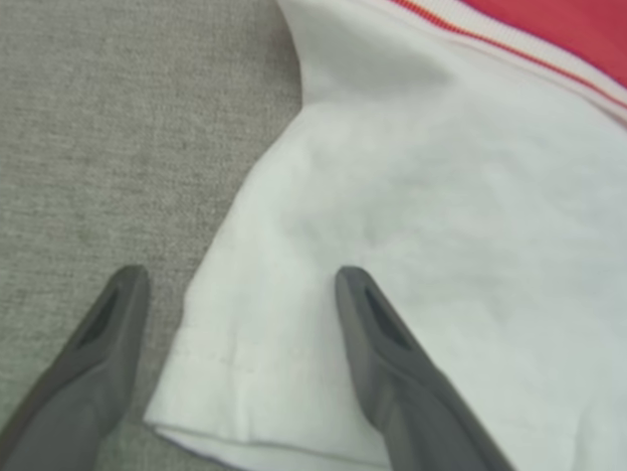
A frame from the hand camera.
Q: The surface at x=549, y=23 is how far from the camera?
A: 13.5 cm
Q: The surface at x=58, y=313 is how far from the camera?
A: 9.4 cm
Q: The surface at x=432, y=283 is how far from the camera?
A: 10.7 cm
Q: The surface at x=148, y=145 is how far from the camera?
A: 11.9 cm
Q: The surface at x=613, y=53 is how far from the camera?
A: 13.4 cm
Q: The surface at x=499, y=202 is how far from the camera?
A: 11.0 cm
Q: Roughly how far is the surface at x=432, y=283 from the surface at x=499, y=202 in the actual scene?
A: 2.3 cm
